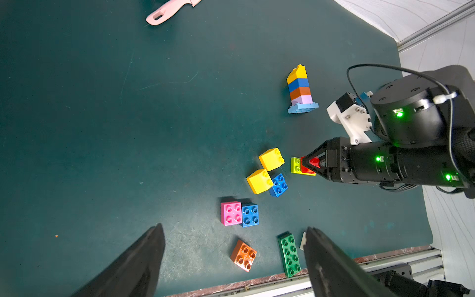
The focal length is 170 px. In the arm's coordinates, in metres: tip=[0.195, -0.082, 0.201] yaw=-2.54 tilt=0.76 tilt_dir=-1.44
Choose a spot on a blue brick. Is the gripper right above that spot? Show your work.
Blue brick: pixel (279, 188)
Spot straight below the gripper: (189, 200)
Error right in the picture ≈ 0.162 m
Error up in the picture ≈ 0.016 m
Picture right, in the arm's axes = (cos(yaw), sin(yaw)) = (cos(-2.54), sin(-2.54)) = (-0.824, -0.566)
Picture up, in the arm's axes = (-sin(yaw), cos(yaw)) = (0.566, -0.824)
Move = error right · picture right + error up · picture up = 0.162 · (-0.824, -0.566) + 0.016 · (0.566, -0.824) = (-0.124, -0.105) m
Goal = tip + move = (0.195, -0.082) + (-0.124, -0.105) = (0.071, -0.187) m
Length of the move = √((-0.124)² + (-0.105)²) = 0.162 m
Lined up (within 0.02 m)? 0.162 ≥ 0.02, so no
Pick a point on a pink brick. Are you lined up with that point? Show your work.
Pink brick: pixel (231, 211)
Spot straight below the gripper: (189, 200)
Error right in the picture ≈ 0.067 m
Error up in the picture ≈ -0.018 m
Picture right, in the arm's axes = (cos(yaw), sin(yaw)) = (cos(-2.54), sin(-2.54)) = (-0.824, -0.566)
Picture up, in the arm's axes = (-sin(yaw), cos(yaw)) = (0.566, -0.824)
Move = error right · picture right + error up · picture up = 0.067 · (-0.824, -0.566) + (-0.018) · (0.566, -0.824) = (-0.065, -0.023) m
Goal = tip + move = (0.195, -0.082) + (-0.065, -0.023) = (0.130, -0.105) m
Length of the move = √((-0.065)² + (-0.023)²) = 0.069 m
Lined up (within 0.02 m)? 0.069 ≥ 0.02, so no
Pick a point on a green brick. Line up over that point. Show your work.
Green brick: pixel (289, 255)
Spot straight below the gripper: (189, 200)
Error right in the picture ≈ 0.187 m
Error up in the picture ≈ -0.100 m
Picture right, in the arm's axes = (cos(yaw), sin(yaw)) = (cos(-2.54), sin(-2.54)) = (-0.824, -0.566)
Picture up, in the arm's axes = (-sin(yaw), cos(yaw)) = (0.566, -0.824)
Move = error right · picture right + error up · picture up = 0.187 · (-0.824, -0.566) + (-0.100) · (0.566, -0.824) = (-0.211, -0.023) m
Goal = tip + move = (0.195, -0.082) + (-0.211, -0.023) = (-0.016, -0.105) m
Length of the move = √((-0.211)² + (-0.023)²) = 0.212 m
Lined up already (within 0.02 m)? 0.212 ≥ 0.02, so no
